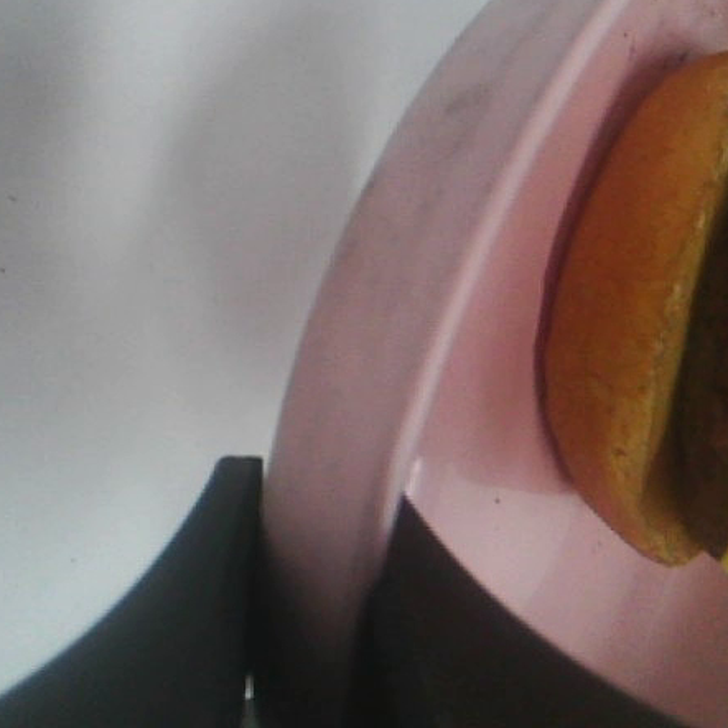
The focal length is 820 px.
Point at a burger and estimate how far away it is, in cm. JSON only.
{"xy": [666, 300], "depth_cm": 13.5}
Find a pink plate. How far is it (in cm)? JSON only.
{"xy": [345, 366], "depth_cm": 8.2}
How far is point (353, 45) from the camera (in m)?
0.23
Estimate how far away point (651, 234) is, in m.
0.14
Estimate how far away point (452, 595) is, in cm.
7.9
